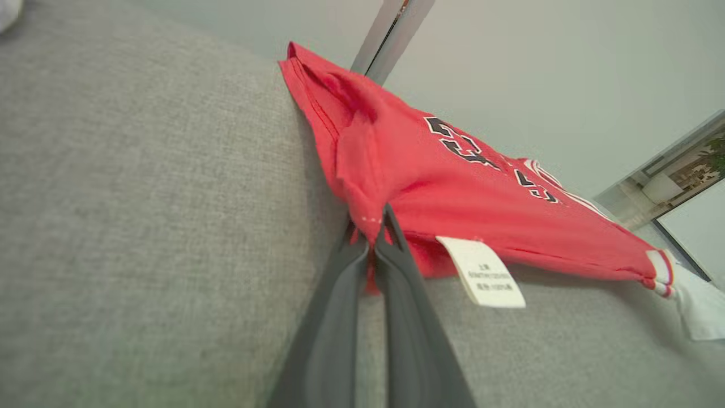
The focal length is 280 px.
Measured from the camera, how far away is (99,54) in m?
0.13

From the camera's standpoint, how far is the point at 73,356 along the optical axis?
62 millimetres

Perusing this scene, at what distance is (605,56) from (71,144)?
839 millimetres

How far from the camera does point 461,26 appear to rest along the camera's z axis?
496 millimetres

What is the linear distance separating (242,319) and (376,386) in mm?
50

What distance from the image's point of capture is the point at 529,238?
16.2cm

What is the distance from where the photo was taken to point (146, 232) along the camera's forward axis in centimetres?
8.7

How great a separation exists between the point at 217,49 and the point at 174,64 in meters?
0.04

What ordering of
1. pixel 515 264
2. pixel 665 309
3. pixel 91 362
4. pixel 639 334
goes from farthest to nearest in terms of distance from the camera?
pixel 665 309 → pixel 639 334 → pixel 515 264 → pixel 91 362

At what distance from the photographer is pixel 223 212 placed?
10.4 cm

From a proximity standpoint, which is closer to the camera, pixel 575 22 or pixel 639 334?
pixel 639 334

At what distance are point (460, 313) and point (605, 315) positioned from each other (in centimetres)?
14.4

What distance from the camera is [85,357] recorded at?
0.06 meters

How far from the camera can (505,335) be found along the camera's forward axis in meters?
0.13

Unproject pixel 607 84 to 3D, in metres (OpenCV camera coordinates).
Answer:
(0.581, -0.259, 0.629)

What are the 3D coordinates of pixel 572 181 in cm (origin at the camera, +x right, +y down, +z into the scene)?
(69.9, -4.1, 89.8)

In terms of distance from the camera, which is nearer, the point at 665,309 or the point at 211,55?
the point at 211,55

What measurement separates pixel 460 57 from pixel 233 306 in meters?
0.60

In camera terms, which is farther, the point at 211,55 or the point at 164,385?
the point at 211,55

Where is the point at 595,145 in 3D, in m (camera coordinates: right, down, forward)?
(0.676, -0.140, 0.780)

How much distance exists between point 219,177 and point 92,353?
0.07 m

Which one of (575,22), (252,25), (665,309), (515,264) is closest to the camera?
(515,264)

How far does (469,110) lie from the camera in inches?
25.25
